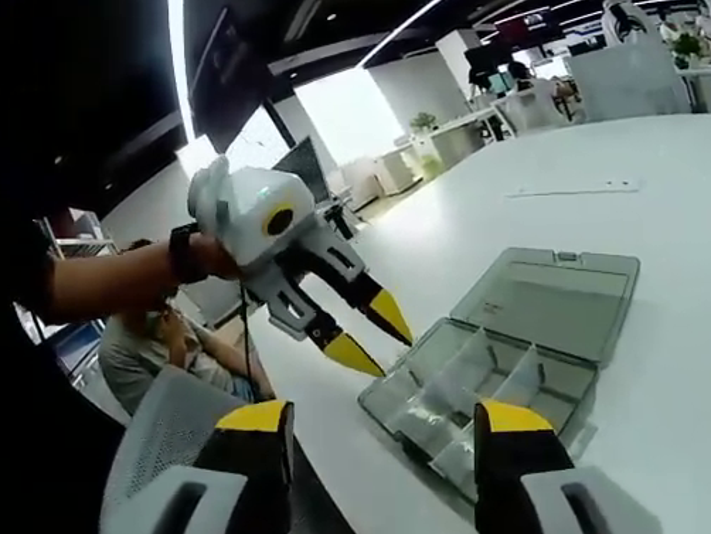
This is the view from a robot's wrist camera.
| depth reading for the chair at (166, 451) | 7.5 inches |
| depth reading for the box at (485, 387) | 9.0 inches |
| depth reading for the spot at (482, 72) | 126.5 inches |
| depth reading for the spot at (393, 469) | 8.1 inches |
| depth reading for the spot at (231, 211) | 7.3 inches |
